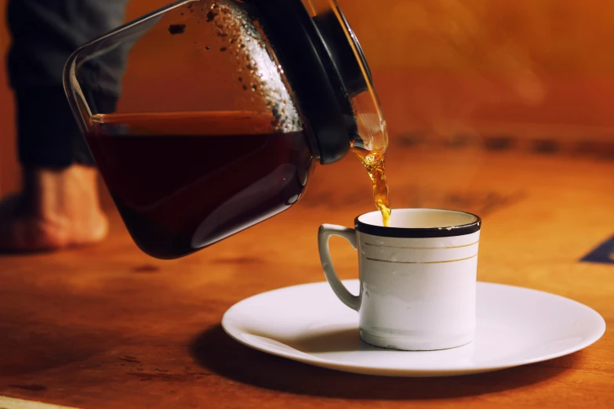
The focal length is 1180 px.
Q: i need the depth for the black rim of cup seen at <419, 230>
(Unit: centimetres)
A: Roughly 63 centimetres from the viewpoint.
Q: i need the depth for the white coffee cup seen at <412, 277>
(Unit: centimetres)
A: Roughly 64 centimetres from the viewpoint.
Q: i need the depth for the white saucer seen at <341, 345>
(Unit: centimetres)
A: Roughly 65 centimetres from the viewpoint.
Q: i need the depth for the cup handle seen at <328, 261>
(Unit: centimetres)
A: Roughly 68 centimetres from the viewpoint.
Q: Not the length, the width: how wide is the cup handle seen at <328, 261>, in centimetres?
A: I'd say 2 centimetres.
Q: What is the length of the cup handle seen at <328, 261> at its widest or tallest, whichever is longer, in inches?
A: About 2 inches, I think.
